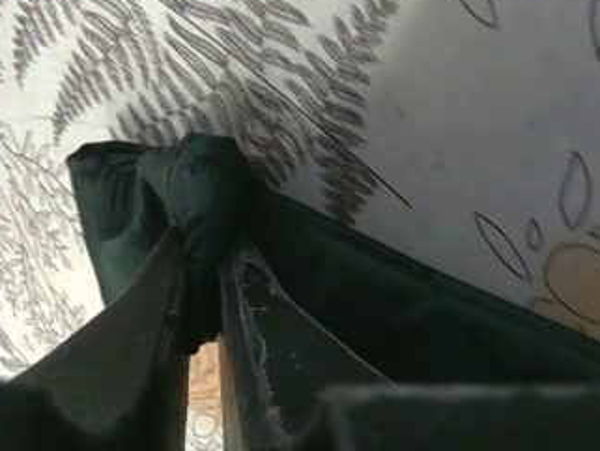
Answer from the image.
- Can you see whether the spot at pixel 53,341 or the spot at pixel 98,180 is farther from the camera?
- The spot at pixel 53,341
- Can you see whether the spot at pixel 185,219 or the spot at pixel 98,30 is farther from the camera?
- The spot at pixel 98,30
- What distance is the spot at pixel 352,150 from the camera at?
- 12.9 cm
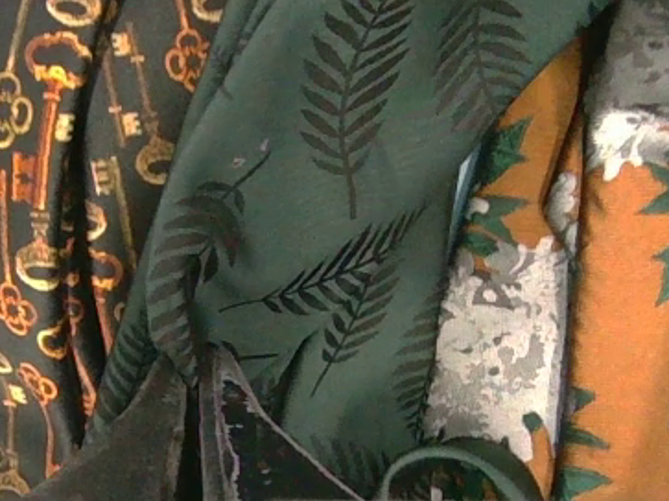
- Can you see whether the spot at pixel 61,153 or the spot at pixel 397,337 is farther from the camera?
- The spot at pixel 397,337
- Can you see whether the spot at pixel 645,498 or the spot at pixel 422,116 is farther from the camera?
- The spot at pixel 645,498
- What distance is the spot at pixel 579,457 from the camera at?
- 17.4 cm
